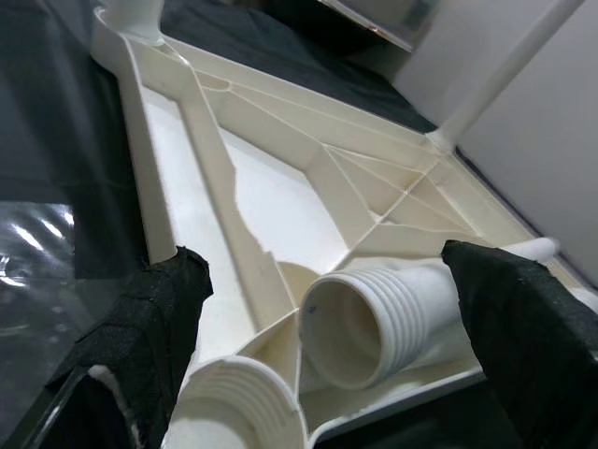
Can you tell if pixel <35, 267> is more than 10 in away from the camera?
nope
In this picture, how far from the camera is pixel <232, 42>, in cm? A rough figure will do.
Roughly 55 cm.
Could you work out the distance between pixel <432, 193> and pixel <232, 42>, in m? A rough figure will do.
Approximately 0.36 m.
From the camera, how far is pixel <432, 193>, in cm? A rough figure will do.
The depth is 45 cm.
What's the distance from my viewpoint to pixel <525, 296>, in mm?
The depth is 73 mm.
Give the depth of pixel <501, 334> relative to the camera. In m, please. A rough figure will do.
Somewhere near 0.08 m.
